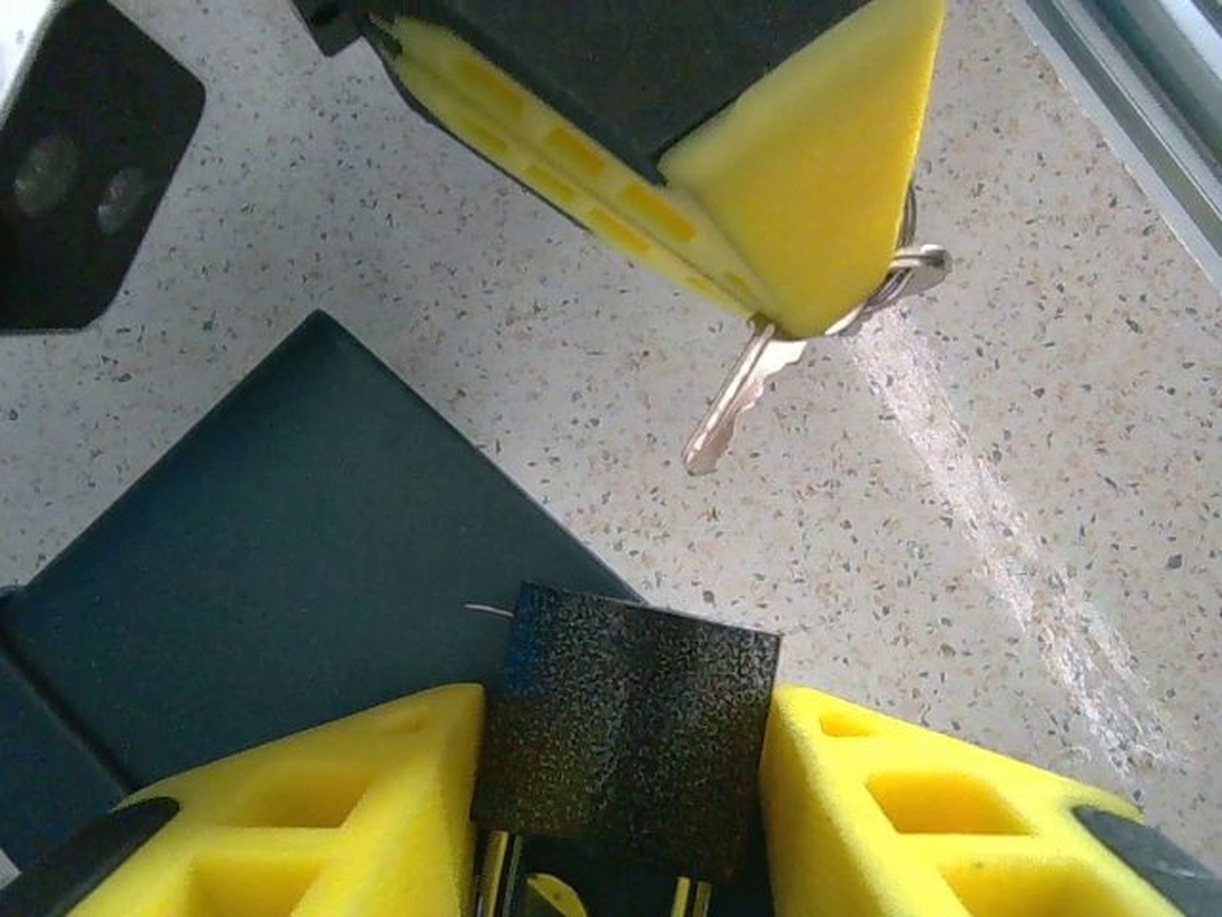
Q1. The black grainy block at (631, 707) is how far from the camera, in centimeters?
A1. The black grainy block at (631, 707) has a depth from the camera of 8.3 cm.

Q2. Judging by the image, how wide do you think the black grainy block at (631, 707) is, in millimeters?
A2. The real width of the black grainy block at (631, 707) is roughly 30 mm.

